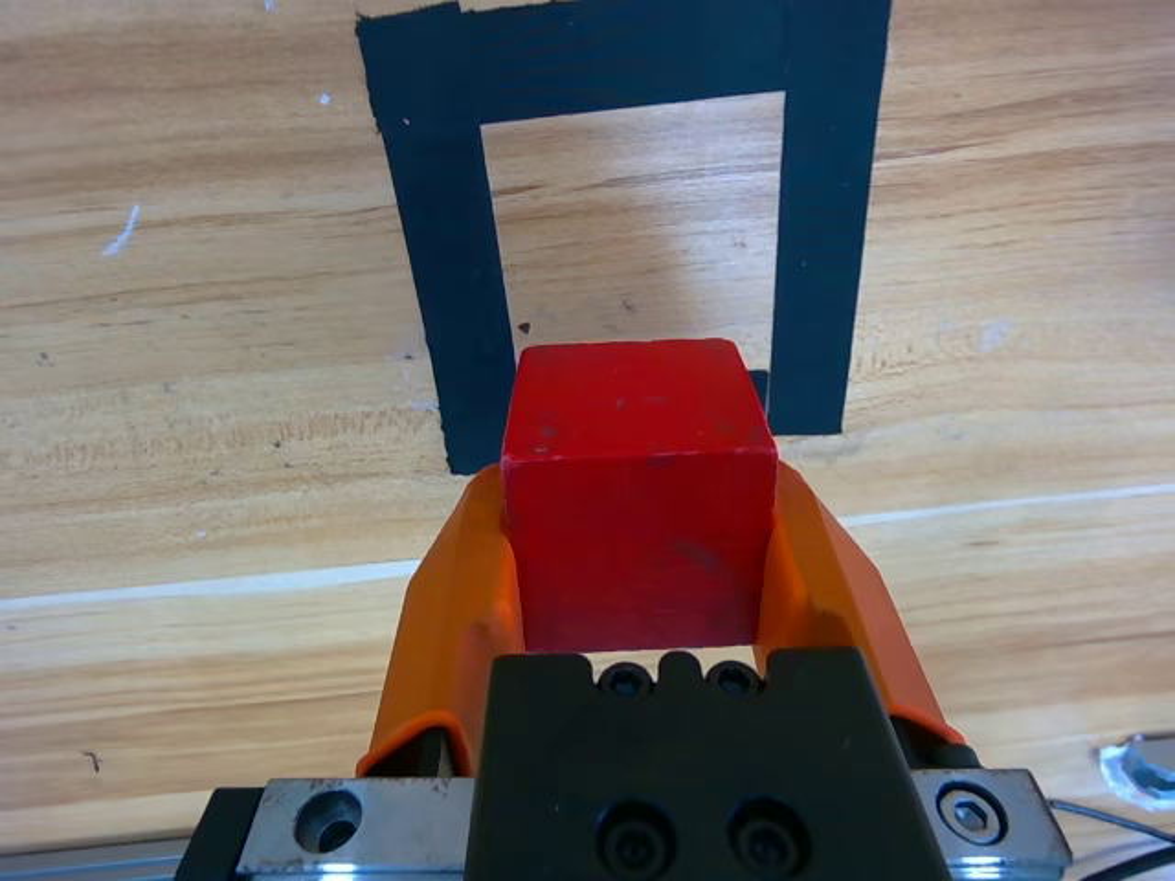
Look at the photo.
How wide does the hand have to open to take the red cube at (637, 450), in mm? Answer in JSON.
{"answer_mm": 39}
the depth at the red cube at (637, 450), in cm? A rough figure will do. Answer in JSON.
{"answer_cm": 10}
